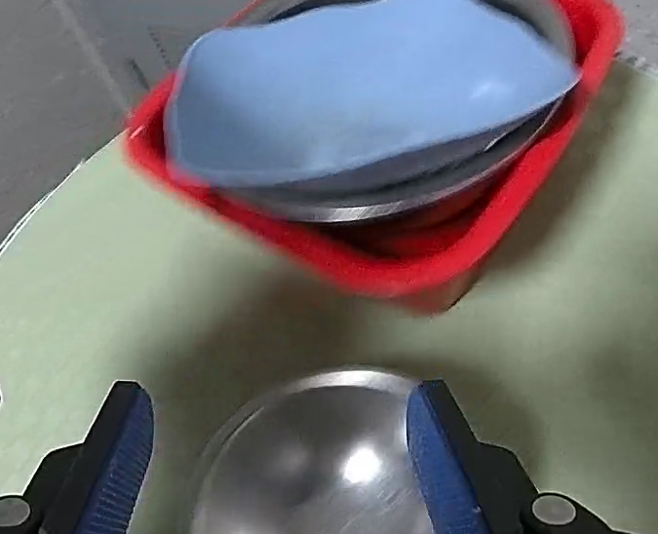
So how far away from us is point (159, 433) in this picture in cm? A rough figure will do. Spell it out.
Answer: Twenty-nine centimetres.
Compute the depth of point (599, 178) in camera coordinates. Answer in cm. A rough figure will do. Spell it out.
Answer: Thirty centimetres.
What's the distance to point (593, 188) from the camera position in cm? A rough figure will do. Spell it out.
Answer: Thirty centimetres.
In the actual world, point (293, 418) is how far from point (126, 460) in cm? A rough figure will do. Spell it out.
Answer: Fourteen centimetres.
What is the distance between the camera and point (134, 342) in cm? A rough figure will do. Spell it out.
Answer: Thirty-two centimetres.
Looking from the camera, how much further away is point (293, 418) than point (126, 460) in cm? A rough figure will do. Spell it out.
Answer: Fourteen centimetres.
